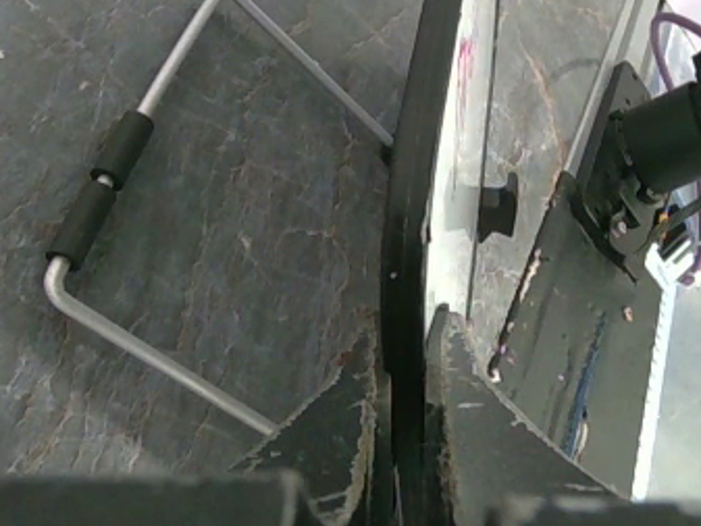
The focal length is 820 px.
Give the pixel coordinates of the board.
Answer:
(444, 121)

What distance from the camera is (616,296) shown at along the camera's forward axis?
0.476 meters

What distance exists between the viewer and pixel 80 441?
0.745 feet

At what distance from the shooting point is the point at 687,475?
0.472m

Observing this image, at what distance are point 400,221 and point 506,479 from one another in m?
0.038

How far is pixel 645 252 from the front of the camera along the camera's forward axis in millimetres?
521

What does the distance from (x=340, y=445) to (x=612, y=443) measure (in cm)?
36.7

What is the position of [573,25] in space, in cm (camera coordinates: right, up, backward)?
(16.3, 17.3, -57.8)

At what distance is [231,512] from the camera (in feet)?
0.105

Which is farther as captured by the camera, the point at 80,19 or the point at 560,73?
the point at 560,73

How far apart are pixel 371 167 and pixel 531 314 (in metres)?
0.120

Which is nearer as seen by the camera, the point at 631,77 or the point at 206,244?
the point at 206,244

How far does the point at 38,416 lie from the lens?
8.71 inches

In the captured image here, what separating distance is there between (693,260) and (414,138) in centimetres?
51.7

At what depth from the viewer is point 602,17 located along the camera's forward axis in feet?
2.059

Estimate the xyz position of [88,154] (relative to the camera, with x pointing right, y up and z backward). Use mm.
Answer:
(-80, 33, -257)

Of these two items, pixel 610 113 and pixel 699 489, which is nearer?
pixel 699 489

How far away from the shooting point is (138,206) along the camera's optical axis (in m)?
0.263
